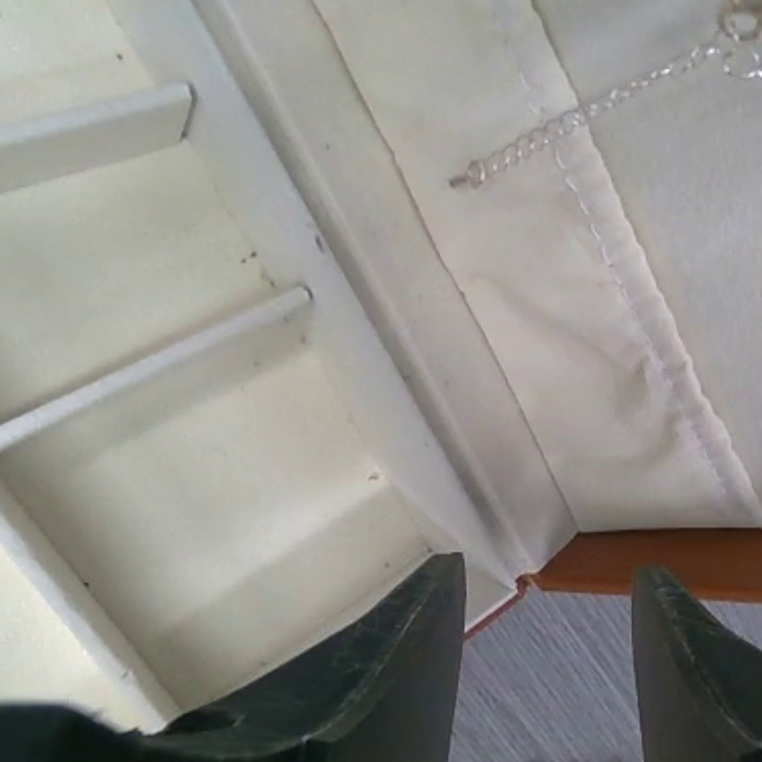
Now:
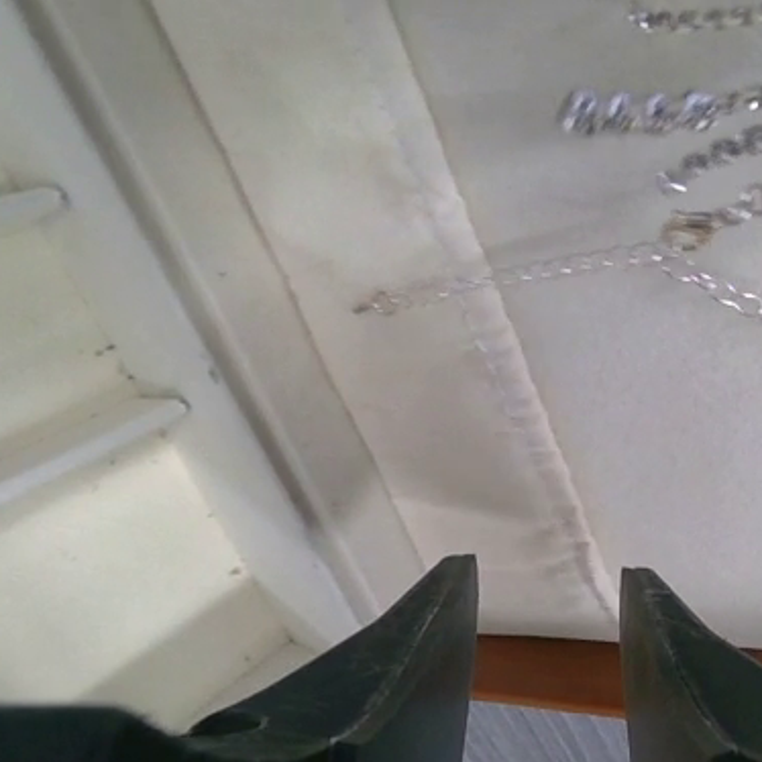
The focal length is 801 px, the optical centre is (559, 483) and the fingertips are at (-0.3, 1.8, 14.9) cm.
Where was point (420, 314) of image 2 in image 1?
[515, 164]
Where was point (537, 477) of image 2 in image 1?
[641, 333]
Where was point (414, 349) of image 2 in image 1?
[511, 202]
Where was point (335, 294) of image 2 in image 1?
[435, 164]
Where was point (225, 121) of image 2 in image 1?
out of view
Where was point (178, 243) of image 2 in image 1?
[286, 119]
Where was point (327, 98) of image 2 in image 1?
out of view
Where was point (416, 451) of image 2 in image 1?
[524, 323]
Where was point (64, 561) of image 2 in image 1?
[216, 453]
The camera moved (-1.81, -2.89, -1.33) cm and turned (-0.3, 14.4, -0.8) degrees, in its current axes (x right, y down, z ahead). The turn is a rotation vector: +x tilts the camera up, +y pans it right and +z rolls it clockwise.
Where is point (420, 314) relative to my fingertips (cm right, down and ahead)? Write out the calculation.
In image 1: (515, 164)
Lens distortion: small
Corrected for the turn = (515, 164) rotated by (0.3, -14.4, 0.8) degrees = (310, 142)
Parallax in y = 142 − 314 = -172 px
Pixels from centre = 142 − 483 = -341 px
Depth = (focal length × move down − pixels from centre × move ahead) / parallax = (801 × (-2.89) − (-341) × (-1.33)) / (-172) = (-2314.89 − 453.53) / (-172) = -2768.42 / (-172) = 16.1 cm
Right of the camera = (x − centre x) × depth / focal length = (420 − 559) × 16.1 / 801 = -2.8 cm
Down from the camera = (y − centre y) × depth / focal length = (314 − 483) × 16.1 / 801 = -3.4 cm
From the fingertips = (right, down, depth) − fingertips = (-2.8, -3.4, 16.1) − (-0.3, 1.8, 14.9) = (-2.5, -5.2, 1.2) cm
Between the fingers? no
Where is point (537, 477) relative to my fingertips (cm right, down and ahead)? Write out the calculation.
In image 1: (641, 333)
Lens distortion: small
Corrected for the turn = (641, 333) rotated by (0.3, -14.4, 0.8) degrees = (441, 328)
Parallax in y = 328 − 477 = -149 px
Pixels from centre = 328 − 483 = -155 px
Depth = (focal length × move down − pixels from centre × move ahead) / parallax = (801 × (-2.89) − (-155) × (-1.33)) / (-149) = (-2314.89 − 206.15) / (-149) = -2521.04 / (-149) = 16.9 cm
Right of the camera = (x − centre x) × depth / focal length = (537 − 559) × 16.9 / 801 = -0.5 cm
Down from the camera = (y − centre y) × depth / focal length = (477 − 483) × 16.9 / 801 = -0.1 cm
From the fingertips = (right, down, depth) − fingertips = (-0.5, -0.1, 16.9) − (-0.3, 1.8, 14.9) = (-0.2, -1.9, 2.0) cm
Between the fingers? no
